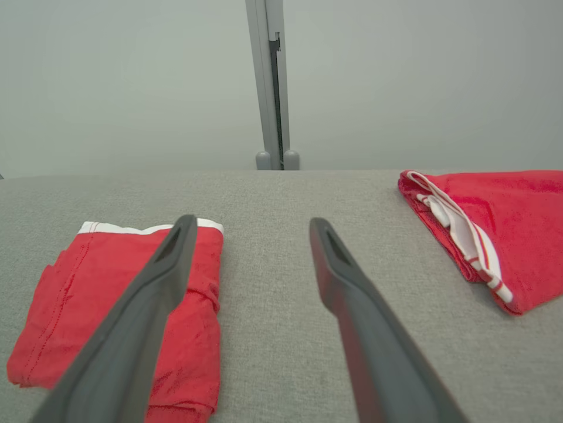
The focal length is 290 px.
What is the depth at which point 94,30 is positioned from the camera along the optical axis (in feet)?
1.848

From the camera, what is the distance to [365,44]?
1.770ft

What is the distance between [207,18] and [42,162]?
2.347 ft

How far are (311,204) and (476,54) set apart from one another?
1.461 ft

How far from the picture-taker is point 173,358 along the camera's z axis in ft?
0.611

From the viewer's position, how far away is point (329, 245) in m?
0.095

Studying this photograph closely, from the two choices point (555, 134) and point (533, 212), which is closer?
point (533, 212)

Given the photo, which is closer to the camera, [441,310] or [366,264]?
[441,310]

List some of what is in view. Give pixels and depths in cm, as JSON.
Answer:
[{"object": "folded garment", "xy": [64, 305], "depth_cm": 20.1}]

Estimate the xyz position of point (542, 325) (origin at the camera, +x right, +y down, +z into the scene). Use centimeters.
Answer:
(20.2, 8.8, 23.2)

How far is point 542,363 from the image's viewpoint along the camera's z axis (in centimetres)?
21.1

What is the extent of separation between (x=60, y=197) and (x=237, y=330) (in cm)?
38.5

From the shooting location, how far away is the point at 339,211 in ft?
1.125

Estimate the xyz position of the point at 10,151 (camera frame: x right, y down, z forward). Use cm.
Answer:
(-86.0, -19.1, 81.6)

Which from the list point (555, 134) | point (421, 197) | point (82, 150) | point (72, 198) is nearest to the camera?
point (421, 197)

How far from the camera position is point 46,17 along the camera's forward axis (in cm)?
55.3

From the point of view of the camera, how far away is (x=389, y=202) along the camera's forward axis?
35.5cm

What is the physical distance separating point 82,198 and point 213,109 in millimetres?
356
